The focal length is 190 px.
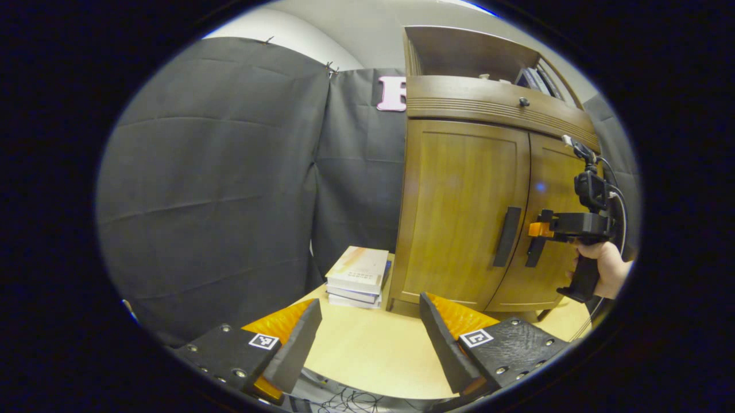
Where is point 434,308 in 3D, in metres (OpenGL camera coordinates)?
(0.049, -0.081, -0.108)

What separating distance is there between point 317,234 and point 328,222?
15.0 cm

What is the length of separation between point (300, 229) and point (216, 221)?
23.47 inches

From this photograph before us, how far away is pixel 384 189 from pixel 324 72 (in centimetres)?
126.7

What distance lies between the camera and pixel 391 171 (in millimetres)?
1184

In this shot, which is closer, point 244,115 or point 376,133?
point 244,115

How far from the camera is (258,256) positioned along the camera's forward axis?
967 millimetres

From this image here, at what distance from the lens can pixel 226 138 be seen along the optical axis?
67.9cm

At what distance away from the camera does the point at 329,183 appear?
4.288 ft

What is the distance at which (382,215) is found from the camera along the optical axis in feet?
4.139

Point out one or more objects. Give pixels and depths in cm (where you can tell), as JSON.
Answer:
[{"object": "shoe cabinet", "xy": [459, 212], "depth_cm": 35.2}, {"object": "table", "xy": [373, 350]}]

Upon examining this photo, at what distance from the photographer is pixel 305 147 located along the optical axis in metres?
1.164

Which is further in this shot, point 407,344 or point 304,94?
point 304,94

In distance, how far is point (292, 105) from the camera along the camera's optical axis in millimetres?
981

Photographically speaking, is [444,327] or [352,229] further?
[352,229]

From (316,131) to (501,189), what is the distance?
49.82 inches

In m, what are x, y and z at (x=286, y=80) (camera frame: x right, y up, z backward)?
(-0.544, 0.996, -0.857)

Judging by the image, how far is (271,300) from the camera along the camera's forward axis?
1.033m
